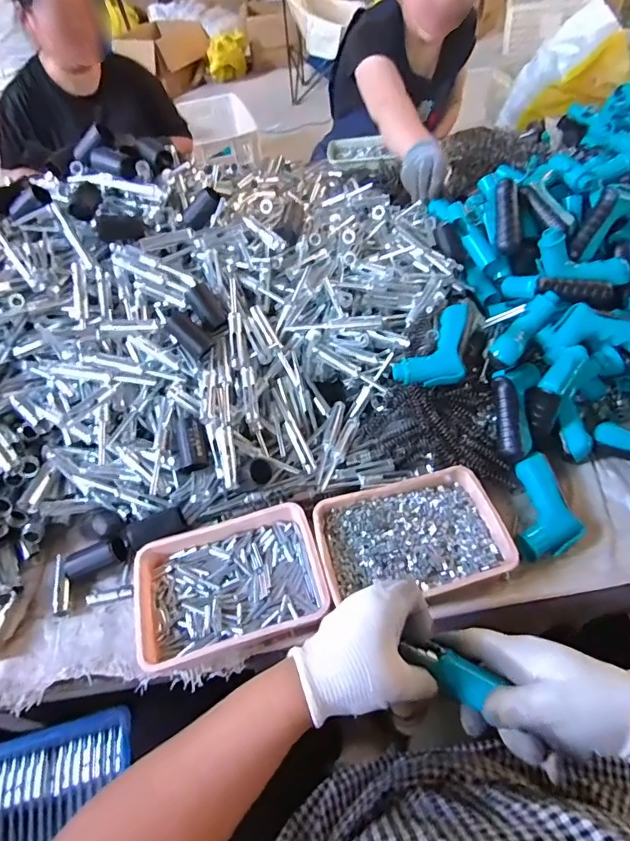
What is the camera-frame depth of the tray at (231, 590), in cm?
51.8
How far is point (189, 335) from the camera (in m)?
0.59
